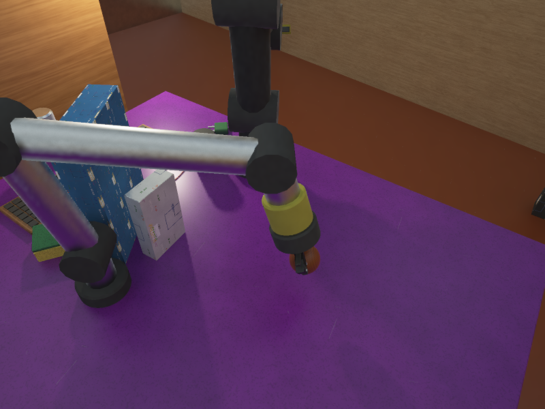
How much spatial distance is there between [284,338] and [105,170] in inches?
17.03

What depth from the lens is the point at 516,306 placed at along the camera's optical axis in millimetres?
756

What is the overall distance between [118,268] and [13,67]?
0.80 m

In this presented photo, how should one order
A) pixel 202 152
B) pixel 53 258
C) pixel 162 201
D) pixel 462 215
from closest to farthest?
pixel 202 152 → pixel 162 201 → pixel 53 258 → pixel 462 215

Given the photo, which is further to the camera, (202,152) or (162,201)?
(162,201)

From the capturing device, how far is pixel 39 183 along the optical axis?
1.844ft

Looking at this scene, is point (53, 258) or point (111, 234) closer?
point (111, 234)

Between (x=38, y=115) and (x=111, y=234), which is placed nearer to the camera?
(x=111, y=234)

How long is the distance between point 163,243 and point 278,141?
385 millimetres

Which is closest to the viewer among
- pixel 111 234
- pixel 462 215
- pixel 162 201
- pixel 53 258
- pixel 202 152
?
pixel 202 152

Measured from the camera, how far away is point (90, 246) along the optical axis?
2.169ft

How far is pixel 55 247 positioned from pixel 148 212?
0.23m

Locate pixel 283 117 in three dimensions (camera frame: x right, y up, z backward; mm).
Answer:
(82, 636, -2911)

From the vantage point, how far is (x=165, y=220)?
795mm

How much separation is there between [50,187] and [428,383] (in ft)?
2.17

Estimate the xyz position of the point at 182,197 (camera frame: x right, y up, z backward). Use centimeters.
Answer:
(-21.8, 1.7, -95.8)

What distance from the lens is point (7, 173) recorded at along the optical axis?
521mm

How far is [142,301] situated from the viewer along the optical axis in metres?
0.75

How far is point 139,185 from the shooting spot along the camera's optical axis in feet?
2.42

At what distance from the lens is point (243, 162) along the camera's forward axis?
0.56 m

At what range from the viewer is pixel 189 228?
0.89m

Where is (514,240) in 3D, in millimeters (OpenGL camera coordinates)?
(532, -80, -876)

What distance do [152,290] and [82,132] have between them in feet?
1.17
